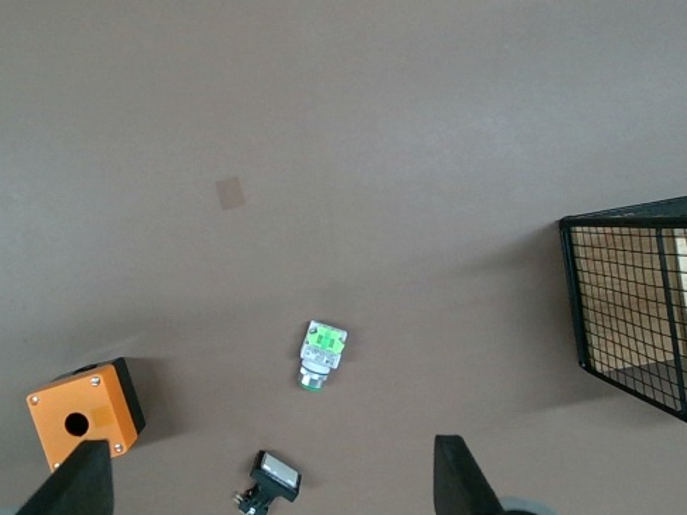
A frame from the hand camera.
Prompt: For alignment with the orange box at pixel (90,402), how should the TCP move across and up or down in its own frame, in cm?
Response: It's 18.6 cm to the left and 10.8 cm down.

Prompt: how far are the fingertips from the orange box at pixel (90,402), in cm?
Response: I estimate 37.9 cm.

